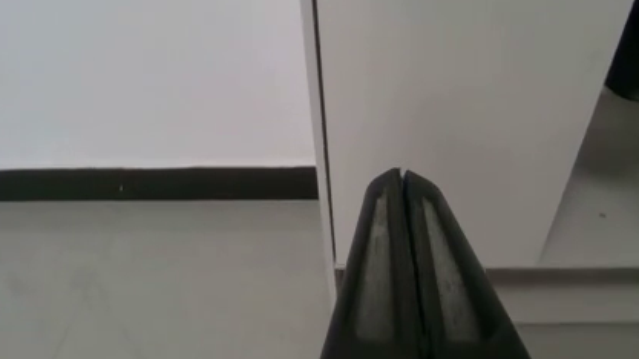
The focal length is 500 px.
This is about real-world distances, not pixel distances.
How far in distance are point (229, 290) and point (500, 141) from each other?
436mm

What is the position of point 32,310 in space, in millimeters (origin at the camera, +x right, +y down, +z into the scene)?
(-388, 179, 707)

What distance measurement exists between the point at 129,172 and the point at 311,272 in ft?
1.073

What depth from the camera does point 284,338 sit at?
64.4 cm

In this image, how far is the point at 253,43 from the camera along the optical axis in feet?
2.186

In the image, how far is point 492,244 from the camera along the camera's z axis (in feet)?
1.688

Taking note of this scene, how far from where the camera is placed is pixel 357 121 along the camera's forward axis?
0.425m

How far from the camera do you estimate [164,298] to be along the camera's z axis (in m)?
0.704

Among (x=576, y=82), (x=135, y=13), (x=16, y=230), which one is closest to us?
(x=576, y=82)

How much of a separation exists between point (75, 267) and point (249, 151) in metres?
0.302

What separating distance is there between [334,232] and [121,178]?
1.456 feet

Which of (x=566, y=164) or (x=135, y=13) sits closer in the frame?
(x=566, y=164)

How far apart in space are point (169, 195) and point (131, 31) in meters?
0.263

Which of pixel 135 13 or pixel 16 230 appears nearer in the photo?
pixel 135 13

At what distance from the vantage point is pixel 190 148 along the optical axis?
777 mm

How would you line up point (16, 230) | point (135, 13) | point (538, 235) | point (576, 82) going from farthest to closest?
1. point (16, 230)
2. point (135, 13)
3. point (538, 235)
4. point (576, 82)

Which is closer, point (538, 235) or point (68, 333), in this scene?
point (538, 235)

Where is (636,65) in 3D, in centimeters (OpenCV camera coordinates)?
(29.9, -10.8, 45.7)

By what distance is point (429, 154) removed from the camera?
1.453 feet

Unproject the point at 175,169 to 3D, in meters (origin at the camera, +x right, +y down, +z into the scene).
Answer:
(-0.220, -0.014, 0.797)

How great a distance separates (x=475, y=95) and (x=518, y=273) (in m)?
0.357

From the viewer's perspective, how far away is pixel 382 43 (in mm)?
379

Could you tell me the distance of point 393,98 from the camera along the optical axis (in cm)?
40.9
